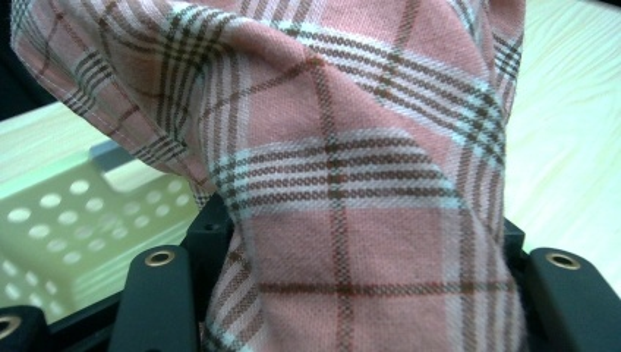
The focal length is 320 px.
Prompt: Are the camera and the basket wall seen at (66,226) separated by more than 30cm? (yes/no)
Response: no

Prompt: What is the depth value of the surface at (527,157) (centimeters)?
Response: 28.6cm

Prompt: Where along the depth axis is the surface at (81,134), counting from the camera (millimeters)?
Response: 317mm

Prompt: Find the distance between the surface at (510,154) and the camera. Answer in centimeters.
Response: 28.9cm

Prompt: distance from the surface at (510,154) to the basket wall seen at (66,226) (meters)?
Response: 0.348m

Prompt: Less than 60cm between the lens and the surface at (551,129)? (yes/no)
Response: yes

